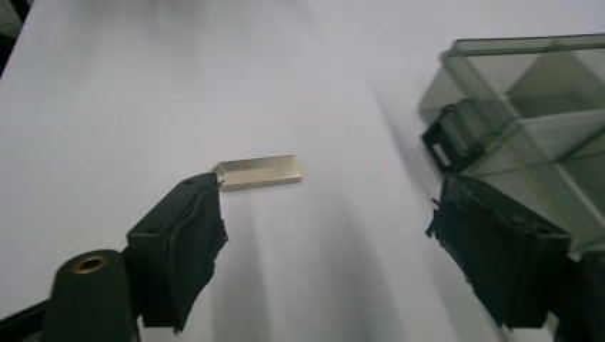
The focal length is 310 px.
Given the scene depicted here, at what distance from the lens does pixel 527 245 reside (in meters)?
0.062

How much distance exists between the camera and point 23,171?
0.126 metres

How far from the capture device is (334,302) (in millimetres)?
113

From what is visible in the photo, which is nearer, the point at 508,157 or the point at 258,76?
the point at 508,157

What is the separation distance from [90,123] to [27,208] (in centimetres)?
4.5

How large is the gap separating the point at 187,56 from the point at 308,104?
7.5 centimetres

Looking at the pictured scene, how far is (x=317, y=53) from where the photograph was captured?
0.193m

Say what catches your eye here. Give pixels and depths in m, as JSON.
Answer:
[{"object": "box", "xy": [528, 121], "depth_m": 0.117}]

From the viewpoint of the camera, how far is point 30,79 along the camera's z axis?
5.96 inches

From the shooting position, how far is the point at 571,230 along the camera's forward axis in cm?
10.0

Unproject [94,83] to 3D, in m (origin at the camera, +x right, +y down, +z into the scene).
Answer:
(-0.105, -0.044, 0.156)

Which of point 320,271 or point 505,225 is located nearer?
point 505,225

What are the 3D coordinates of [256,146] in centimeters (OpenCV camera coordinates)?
(-2.2, -1.2, 14.8)

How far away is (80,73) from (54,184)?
0.217 ft

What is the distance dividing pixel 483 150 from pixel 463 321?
67 mm

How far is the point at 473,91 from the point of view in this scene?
129mm

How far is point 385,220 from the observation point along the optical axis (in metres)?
0.135

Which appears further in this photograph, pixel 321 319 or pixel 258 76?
pixel 258 76
